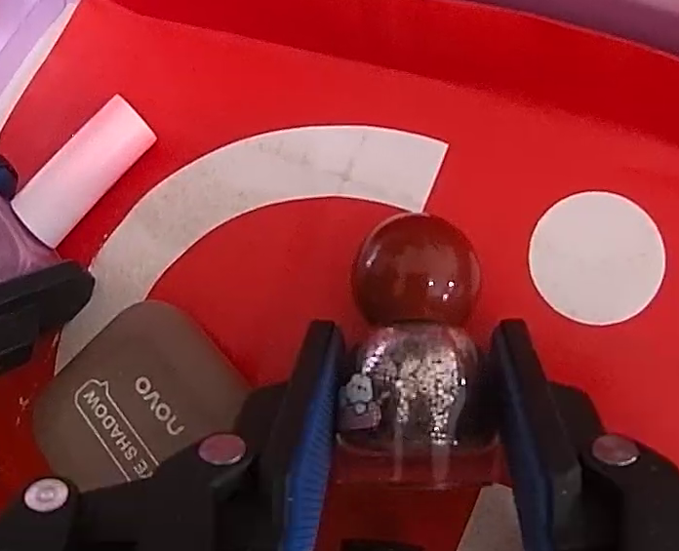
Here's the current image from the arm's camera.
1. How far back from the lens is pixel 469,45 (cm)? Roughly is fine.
about 13 cm
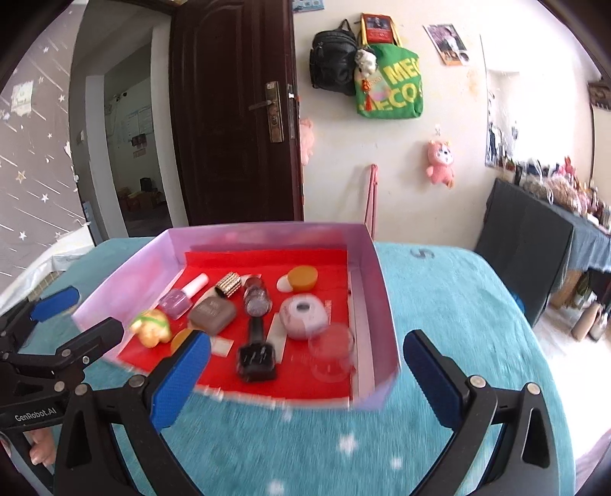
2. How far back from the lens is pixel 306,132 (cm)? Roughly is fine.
about 100 cm
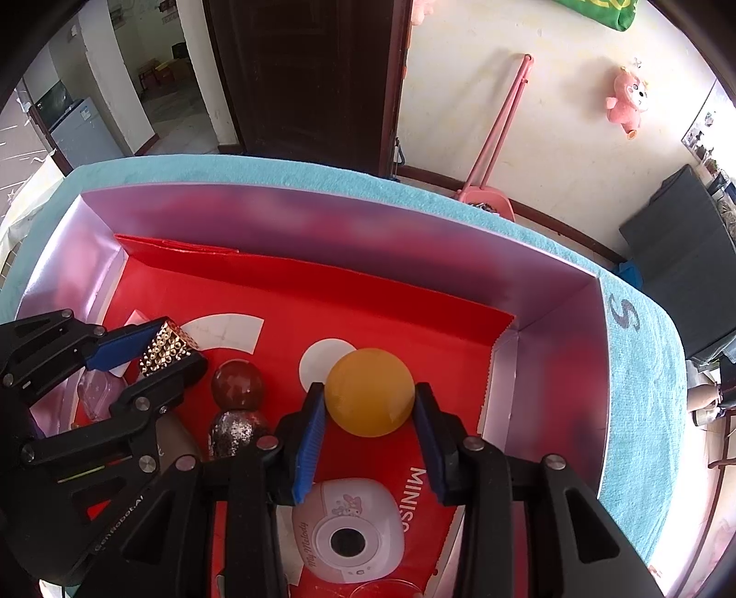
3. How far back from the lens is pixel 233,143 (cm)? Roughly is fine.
about 114 cm
